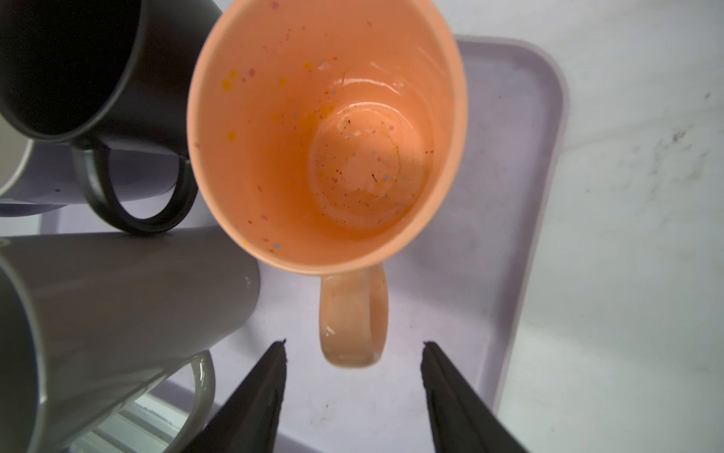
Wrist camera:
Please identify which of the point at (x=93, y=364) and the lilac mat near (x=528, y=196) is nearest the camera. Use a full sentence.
Looking at the point at (x=93, y=364) and the lilac mat near (x=528, y=196), what sits nearer the lens is the point at (x=93, y=364).
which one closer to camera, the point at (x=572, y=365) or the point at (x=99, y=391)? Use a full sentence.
In the comparison between the point at (x=572, y=365) and the point at (x=99, y=391), the closer to the camera is the point at (x=99, y=391).
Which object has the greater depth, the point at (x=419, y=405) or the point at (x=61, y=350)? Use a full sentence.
Given the point at (x=419, y=405) and the point at (x=61, y=350), the farther one from the lens is the point at (x=419, y=405).
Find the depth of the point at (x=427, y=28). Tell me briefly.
The depth of the point at (x=427, y=28) is 7.0 centimetres.
